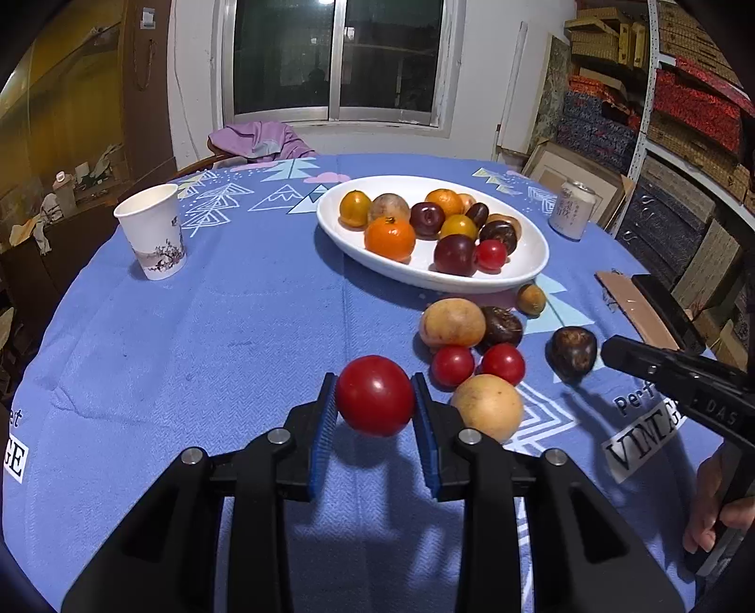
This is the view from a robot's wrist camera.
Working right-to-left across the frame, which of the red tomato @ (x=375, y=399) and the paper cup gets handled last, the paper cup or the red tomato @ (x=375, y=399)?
the paper cup
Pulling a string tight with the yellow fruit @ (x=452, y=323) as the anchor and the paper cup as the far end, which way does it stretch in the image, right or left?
left
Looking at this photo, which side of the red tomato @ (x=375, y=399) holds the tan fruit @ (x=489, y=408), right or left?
right
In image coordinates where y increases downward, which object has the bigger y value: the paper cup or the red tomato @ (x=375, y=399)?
the red tomato
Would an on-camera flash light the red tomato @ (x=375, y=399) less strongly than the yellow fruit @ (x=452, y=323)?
no
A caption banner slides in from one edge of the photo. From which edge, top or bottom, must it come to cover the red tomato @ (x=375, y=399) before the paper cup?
bottom
